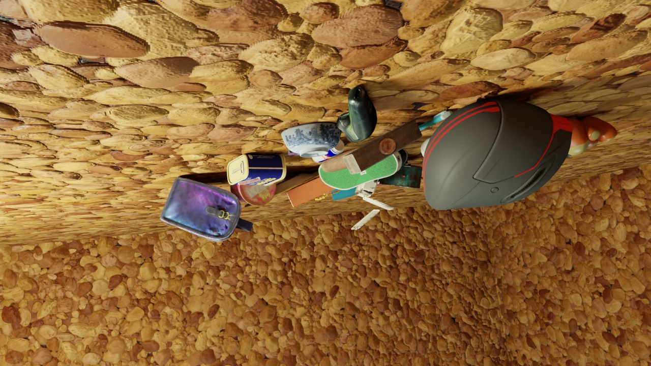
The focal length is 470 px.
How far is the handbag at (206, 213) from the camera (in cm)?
120.7
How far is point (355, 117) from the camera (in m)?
0.69
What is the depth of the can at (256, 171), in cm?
103.8
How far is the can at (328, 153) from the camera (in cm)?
98.2
